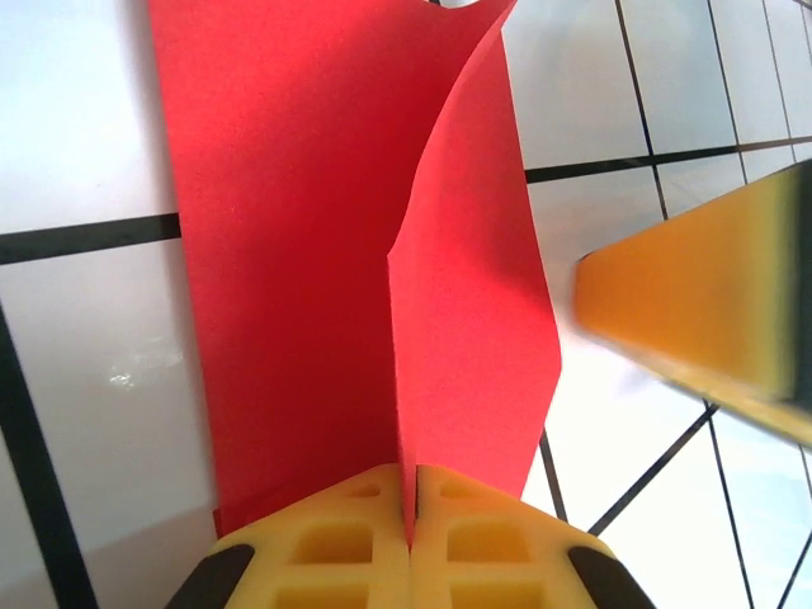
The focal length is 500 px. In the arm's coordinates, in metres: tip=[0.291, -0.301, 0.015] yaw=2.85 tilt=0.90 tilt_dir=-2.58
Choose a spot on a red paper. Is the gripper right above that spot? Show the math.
Red paper: pixel (322, 119)
Spot straight below the gripper: (394, 486)
Offset right in the image ≈ -0.020 m
Offset up in the image ≈ 0.069 m
Image right, in the arm's axes = (cos(yaw), sin(yaw)) = (cos(2.85), sin(2.85)) = (-0.958, 0.287)
Image up, in the arm's axes = (-sin(yaw), cos(yaw)) = (-0.287, -0.958)
Move = offset right × image right + offset up × image up = -0.020 × (-0.958, 0.287) + 0.069 × (-0.287, -0.958) = (-0.001, -0.072) m
New position = tip + move = (0.291, -0.301) + (-0.001, -0.072) = (0.290, -0.373) m
Distance to move = √((-0.001)² + (-0.072)²) = 0.072 m
Lined up (within 0.02 m)? 0.072 ≥ 0.02, so no
